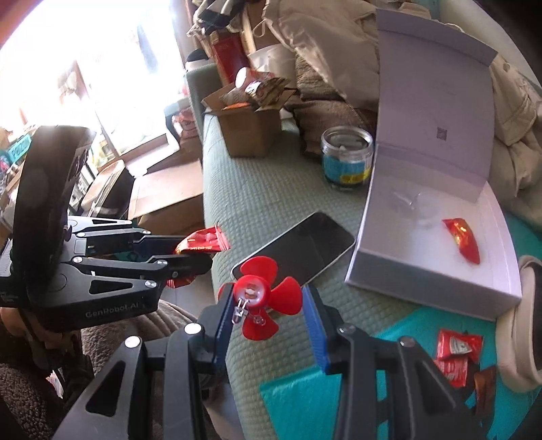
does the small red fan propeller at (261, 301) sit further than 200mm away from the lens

No.

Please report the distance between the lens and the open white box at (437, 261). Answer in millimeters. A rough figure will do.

192mm.

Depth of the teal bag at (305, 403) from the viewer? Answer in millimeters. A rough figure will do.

135mm.

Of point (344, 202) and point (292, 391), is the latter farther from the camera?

No.

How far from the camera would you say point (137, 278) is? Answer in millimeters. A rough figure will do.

107mm.

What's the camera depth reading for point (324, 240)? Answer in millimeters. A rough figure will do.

240mm.

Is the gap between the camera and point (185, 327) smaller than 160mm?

Yes.

